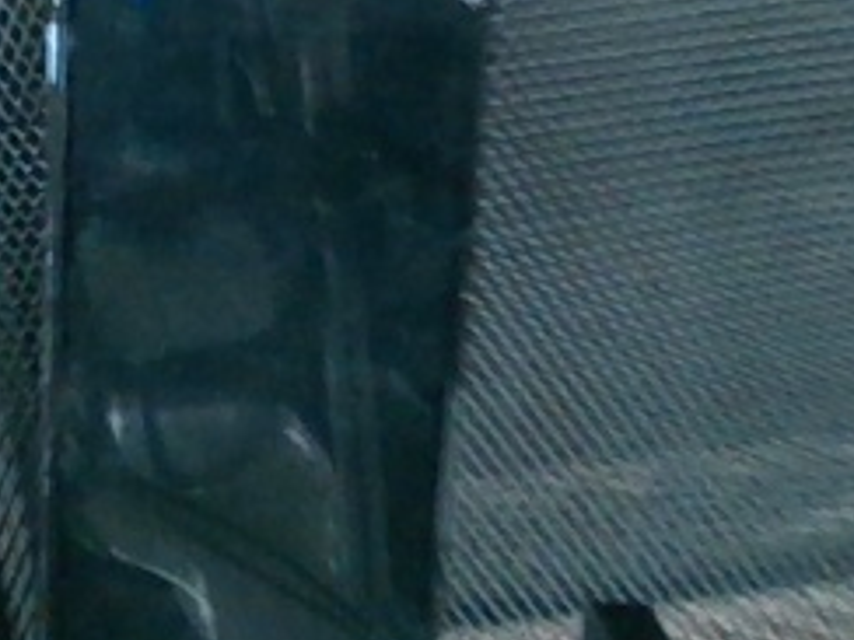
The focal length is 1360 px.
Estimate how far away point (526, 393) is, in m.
0.38
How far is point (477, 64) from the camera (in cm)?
23.1
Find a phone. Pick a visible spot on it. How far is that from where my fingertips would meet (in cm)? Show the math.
Where the fingertips would meet: pixel (196, 634), depth ≈ 16.4 cm
Phone: pixel (264, 127), depth ≈ 23.6 cm
Forward = object depth − fingertip depth = 23.6 − 16.4 = 7.2 cm
Right of the fingertips ≈ 0.7 cm
Down from the fingertips ≈ -6.2 cm
Straight-line distance = √(forward² + right² + down²) = √(7.2² + 0.7² + (-6.2)²) = 9.5 cm
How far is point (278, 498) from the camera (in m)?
0.26
